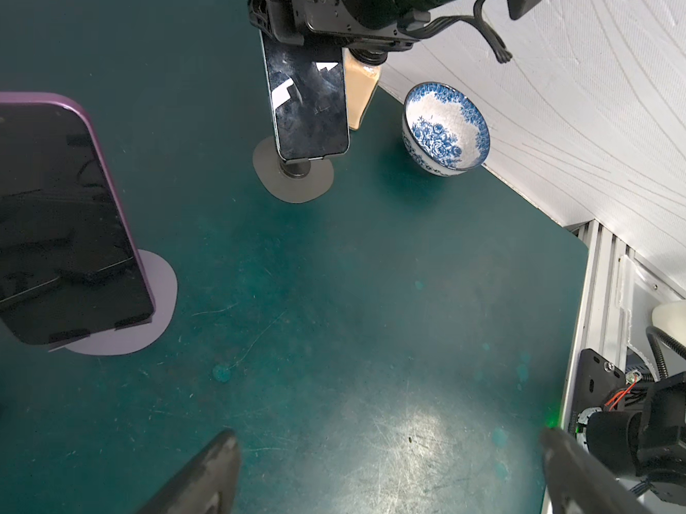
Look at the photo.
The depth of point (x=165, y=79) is 392 mm.
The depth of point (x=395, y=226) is 401 mm.
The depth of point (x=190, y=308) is 321 mm.
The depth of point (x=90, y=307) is 240 mm.
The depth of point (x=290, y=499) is 289 mm.
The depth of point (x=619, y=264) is 482 mm.
